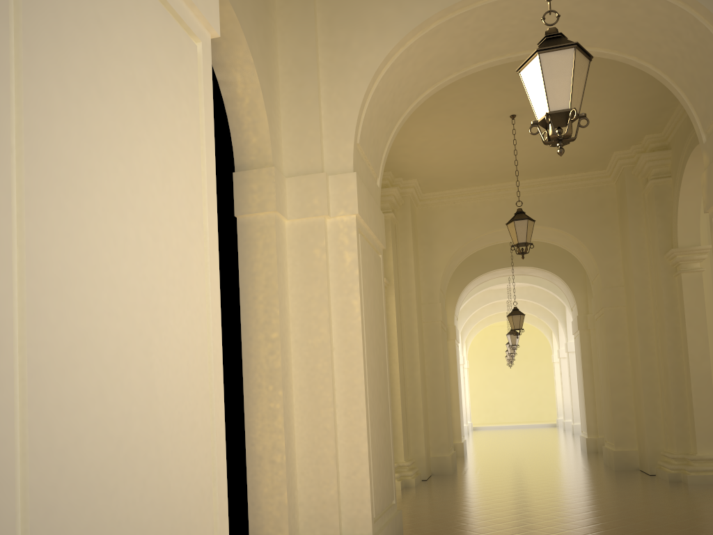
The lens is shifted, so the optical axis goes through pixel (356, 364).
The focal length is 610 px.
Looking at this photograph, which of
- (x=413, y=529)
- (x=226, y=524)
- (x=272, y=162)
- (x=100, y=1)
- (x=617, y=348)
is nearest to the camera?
(x=100, y=1)

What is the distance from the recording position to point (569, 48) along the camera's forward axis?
3.97m

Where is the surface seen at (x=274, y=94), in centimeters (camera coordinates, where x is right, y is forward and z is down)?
(-81, 607, -269)

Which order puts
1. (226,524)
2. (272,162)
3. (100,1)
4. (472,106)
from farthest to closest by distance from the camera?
(472,106) > (272,162) > (226,524) > (100,1)

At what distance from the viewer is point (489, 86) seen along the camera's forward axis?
9.63 m

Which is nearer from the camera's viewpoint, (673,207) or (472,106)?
(472,106)

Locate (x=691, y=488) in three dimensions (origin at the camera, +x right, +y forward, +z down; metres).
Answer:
(5.66, 10.29, 2.09)

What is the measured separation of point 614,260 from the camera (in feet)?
44.3

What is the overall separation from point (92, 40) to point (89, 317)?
38.6 inches

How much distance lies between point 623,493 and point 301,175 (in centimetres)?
759

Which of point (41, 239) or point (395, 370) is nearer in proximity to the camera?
point (41, 239)

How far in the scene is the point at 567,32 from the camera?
6614 mm

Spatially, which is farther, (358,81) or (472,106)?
(472,106)

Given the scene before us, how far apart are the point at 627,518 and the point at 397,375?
18.6 ft

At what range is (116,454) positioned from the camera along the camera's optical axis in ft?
6.89

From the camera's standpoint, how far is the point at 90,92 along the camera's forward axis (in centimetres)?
209

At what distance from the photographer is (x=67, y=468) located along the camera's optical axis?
186cm

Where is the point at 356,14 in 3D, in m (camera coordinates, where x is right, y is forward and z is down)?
(0.00, 6.19, -3.55)

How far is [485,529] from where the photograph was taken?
7923 mm

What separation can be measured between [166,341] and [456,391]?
54.4ft

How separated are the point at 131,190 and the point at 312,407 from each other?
3.85 meters

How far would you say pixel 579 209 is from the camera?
541 inches

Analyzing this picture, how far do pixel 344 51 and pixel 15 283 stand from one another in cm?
540
